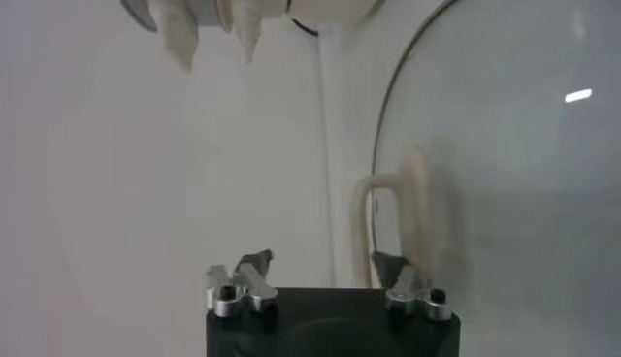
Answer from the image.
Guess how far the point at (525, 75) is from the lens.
From where the picture was taken, the point at (525, 75) is about 15.3 centimetres away.

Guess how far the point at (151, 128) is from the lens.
From where the picture was taken, the point at (151, 128) is about 53.5 centimetres away.

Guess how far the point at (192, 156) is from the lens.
From where the picture was taken, the point at (192, 156) is about 54.4 centimetres away.

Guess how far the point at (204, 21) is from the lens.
From where the picture was taken, the point at (204, 21) is about 27.3 centimetres away.

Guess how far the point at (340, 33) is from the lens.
From where the picture was taken, the point at (340, 33) is about 41.8 centimetres away.

